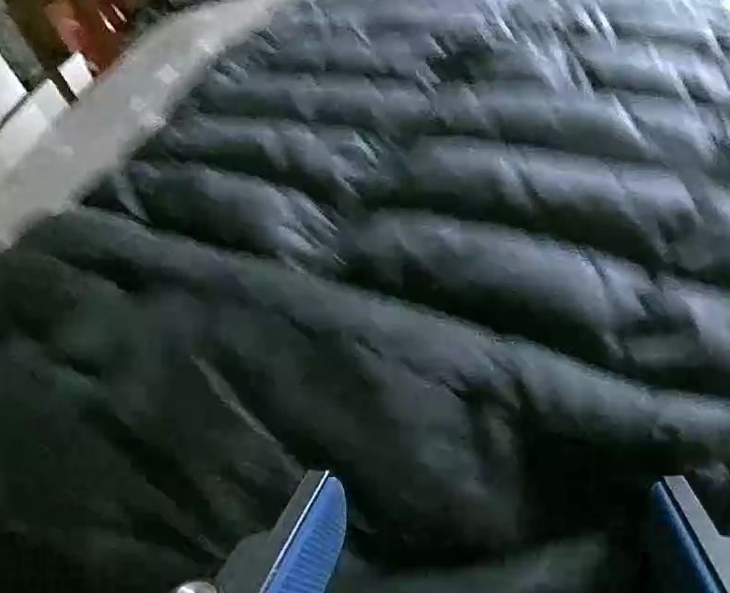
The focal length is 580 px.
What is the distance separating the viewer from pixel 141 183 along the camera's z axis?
31.8 cm

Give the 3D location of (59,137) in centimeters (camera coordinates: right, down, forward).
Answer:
(-39.1, -19.7, 62.1)

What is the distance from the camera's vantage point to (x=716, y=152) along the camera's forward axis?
17.9 centimetres

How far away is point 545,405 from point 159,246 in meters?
0.20

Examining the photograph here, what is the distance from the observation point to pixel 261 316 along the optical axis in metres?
0.21

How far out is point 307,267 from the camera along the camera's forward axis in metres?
0.23

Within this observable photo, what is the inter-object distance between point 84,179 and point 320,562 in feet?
1.60

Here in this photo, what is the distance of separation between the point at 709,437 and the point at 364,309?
0.12m

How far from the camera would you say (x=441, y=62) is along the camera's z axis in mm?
284

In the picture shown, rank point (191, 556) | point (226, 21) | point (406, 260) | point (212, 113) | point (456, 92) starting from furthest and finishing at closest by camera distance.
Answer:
point (226, 21)
point (212, 113)
point (456, 92)
point (406, 260)
point (191, 556)

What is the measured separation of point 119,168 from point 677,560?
36.9 cm

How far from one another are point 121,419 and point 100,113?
0.51 metres

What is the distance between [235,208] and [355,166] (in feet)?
0.20

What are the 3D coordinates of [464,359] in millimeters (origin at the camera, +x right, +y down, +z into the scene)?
(31, 20, 176)

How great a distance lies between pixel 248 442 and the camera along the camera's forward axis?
18.4 centimetres

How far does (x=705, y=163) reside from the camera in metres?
0.18

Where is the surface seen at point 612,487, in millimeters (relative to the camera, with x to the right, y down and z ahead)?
(64, 51, 134)

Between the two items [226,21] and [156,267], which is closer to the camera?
[156,267]

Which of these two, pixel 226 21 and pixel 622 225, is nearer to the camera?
pixel 622 225

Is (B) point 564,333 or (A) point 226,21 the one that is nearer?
(B) point 564,333

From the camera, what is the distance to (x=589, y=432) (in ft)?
0.47

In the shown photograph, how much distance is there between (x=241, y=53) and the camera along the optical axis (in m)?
0.38

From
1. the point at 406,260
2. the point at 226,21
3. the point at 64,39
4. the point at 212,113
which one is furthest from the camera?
the point at 64,39
